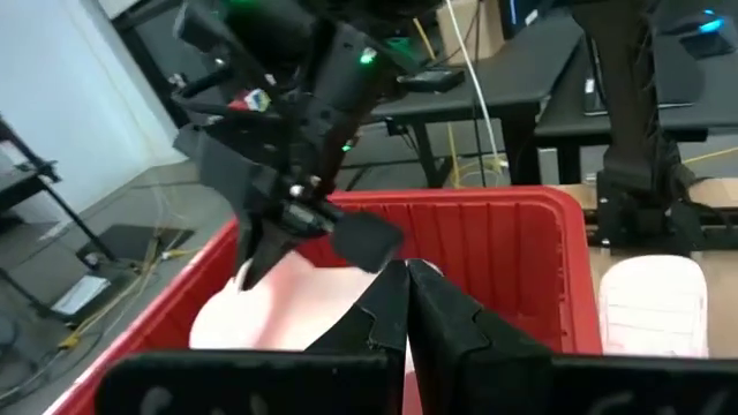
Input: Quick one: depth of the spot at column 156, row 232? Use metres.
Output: Its depth is about 3.481 metres.
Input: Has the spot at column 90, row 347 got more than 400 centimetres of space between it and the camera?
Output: nope
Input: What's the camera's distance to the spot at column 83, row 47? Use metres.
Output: I'd say 4.176 metres.
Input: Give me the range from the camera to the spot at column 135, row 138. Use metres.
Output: Its depth is about 4.705 metres.
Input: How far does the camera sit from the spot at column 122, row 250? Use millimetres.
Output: Roughly 3330 millimetres.
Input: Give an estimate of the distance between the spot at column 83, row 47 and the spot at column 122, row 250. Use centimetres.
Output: Around 257.4 centimetres.
